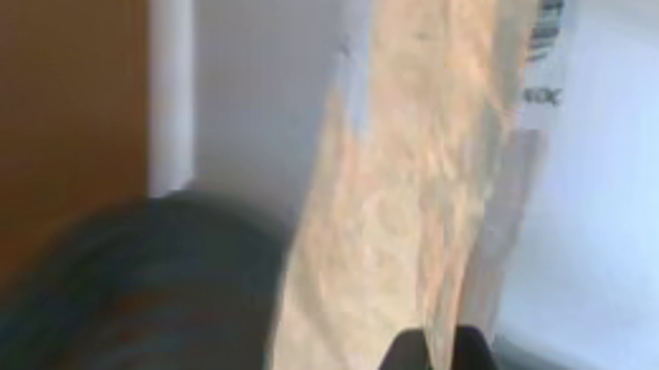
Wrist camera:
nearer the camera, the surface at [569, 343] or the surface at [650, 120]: the surface at [650, 120]
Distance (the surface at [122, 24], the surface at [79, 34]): 40 millimeters
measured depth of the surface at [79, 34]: 583 millimeters
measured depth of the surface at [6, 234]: 597 millimeters
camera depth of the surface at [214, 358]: 463 millimeters
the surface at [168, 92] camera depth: 699 millimeters
